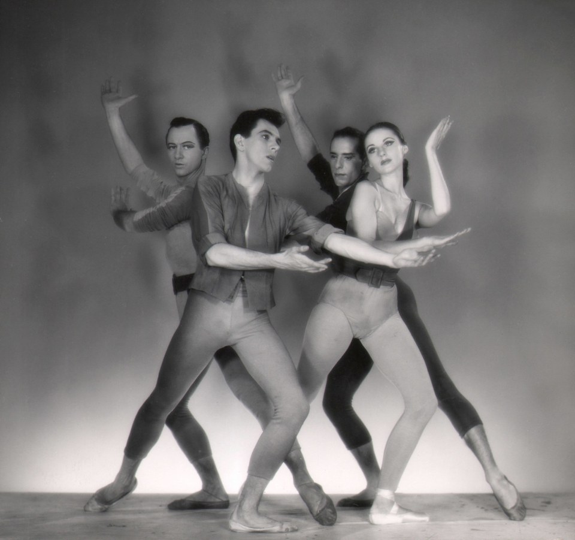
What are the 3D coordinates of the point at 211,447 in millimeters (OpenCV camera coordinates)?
(-413, 966, 4262)

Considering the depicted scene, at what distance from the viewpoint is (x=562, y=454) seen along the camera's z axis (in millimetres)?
4246

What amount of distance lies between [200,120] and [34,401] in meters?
1.81

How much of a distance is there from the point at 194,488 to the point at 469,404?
161cm

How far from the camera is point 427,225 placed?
367 centimetres

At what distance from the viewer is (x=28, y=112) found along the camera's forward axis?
14.6 ft

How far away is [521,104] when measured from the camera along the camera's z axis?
4.36 metres

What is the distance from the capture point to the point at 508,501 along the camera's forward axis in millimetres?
3510

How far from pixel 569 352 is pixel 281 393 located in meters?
1.92

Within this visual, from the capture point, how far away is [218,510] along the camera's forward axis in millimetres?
3732

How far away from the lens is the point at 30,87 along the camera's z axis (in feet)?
14.6

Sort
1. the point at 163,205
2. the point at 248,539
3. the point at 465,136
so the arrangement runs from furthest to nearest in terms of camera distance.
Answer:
the point at 465,136 → the point at 163,205 → the point at 248,539

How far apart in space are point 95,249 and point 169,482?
4.43 feet

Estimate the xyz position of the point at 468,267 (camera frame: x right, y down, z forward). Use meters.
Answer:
(1.01, -0.02, 4.34)

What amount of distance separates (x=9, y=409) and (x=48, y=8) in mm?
2272

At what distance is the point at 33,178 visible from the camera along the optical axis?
14.5ft

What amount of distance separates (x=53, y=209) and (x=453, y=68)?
93.8 inches

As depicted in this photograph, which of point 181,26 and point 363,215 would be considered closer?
point 363,215

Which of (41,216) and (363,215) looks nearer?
(363,215)

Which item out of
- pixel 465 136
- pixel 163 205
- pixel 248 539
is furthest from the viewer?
pixel 465 136

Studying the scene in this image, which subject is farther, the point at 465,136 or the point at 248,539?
the point at 465,136

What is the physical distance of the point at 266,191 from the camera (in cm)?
345

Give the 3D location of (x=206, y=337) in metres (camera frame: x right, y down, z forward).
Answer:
(-0.34, 0.28, 3.25)
